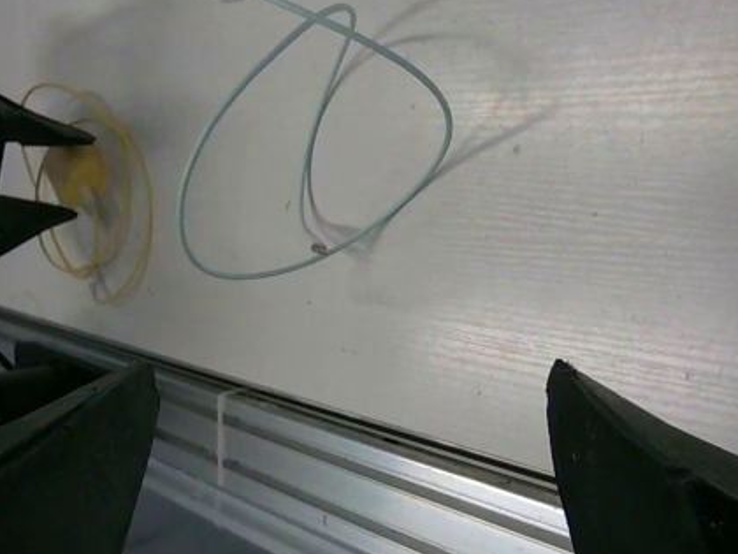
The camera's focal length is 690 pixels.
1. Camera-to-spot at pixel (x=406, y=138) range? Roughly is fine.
approx. 13 in
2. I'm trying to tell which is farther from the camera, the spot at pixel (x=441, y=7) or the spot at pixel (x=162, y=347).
the spot at pixel (x=162, y=347)
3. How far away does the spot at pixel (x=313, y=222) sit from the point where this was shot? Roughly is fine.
approx. 15 in
